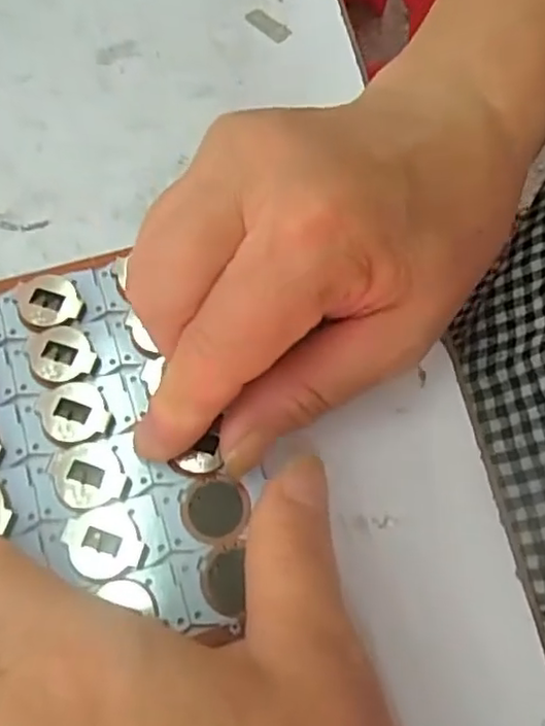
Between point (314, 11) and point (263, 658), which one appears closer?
point (263, 658)

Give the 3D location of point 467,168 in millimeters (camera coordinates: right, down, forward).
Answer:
(49, -49, 165)

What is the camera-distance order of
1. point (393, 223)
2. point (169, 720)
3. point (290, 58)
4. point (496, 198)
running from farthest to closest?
point (290, 58)
point (496, 198)
point (393, 223)
point (169, 720)

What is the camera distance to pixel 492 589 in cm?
17.9

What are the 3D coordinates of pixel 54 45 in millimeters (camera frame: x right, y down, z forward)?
(-83, -121, 241)

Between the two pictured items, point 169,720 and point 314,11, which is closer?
point 169,720

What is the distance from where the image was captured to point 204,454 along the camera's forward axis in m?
0.179

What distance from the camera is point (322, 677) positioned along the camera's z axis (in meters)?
0.130

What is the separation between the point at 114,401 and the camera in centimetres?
18.9

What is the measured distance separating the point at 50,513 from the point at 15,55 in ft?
0.562

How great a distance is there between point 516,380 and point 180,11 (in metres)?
0.190

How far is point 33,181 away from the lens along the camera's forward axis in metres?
0.218

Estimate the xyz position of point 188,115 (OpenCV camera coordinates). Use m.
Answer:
(-0.031, -0.090, 0.232)

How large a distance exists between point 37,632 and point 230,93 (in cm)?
18.9

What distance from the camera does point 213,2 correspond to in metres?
0.256

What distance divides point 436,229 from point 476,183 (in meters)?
0.019

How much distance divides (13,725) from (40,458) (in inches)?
3.02

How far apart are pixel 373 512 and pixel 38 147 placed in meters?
0.163

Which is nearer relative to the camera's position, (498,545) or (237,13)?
(498,545)

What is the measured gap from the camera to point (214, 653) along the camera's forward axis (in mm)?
132

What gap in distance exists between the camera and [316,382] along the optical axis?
0.172m

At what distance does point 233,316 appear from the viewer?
15.0 cm

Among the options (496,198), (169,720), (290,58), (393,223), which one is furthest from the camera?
(290,58)
